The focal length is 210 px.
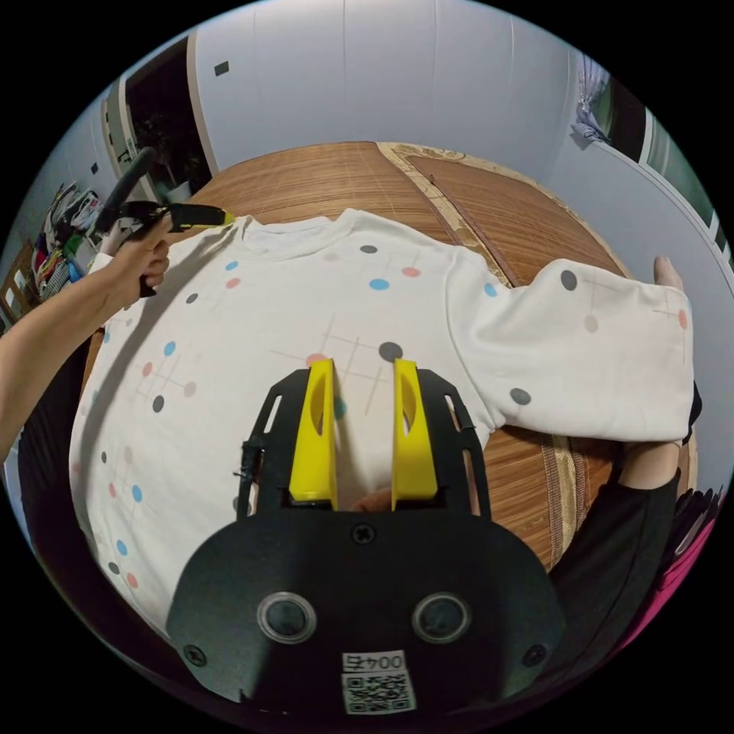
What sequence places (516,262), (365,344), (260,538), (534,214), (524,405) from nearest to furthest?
(260,538), (524,405), (365,344), (516,262), (534,214)

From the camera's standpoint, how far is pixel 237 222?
311 millimetres

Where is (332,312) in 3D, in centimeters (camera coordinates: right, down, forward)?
(-4.1, -6.6, 22.4)

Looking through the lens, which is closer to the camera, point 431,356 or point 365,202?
point 431,356

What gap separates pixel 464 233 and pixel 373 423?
0.357m

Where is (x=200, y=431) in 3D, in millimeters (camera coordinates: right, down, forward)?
(-168, 58, 169)

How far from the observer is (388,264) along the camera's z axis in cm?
25.5

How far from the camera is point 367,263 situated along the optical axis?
10.08 inches

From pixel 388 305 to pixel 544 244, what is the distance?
1.423 ft

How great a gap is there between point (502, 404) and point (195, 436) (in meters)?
0.285

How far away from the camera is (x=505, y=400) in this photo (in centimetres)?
15.3

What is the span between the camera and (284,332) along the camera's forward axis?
214 mm

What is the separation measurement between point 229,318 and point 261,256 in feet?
0.393

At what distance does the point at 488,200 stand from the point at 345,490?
0.683 meters

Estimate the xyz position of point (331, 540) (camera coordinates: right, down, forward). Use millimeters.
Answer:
(-10, 42, 44)

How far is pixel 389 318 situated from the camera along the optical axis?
0.715 feet

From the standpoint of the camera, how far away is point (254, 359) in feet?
0.661

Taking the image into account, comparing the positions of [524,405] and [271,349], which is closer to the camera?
[524,405]

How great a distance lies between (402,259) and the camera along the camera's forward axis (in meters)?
0.259

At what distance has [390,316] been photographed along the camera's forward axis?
21.9 cm

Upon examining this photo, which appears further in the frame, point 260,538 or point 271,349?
point 271,349

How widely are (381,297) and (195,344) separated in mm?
234

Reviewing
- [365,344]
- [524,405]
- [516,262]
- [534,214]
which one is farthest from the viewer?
[534,214]
